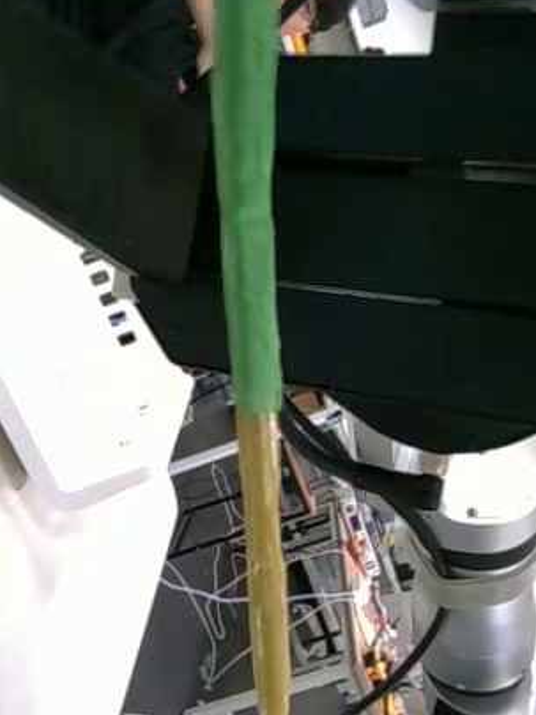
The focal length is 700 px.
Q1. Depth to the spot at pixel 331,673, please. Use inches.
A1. 95.8 in

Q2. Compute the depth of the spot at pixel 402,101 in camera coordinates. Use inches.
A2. 5.0 in

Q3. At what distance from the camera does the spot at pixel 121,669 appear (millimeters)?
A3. 644 mm

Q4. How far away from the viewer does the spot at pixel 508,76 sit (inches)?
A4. 4.8 in

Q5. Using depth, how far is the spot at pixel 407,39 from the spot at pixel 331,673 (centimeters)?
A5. 469.0 cm

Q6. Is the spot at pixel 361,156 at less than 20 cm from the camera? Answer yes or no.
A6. yes

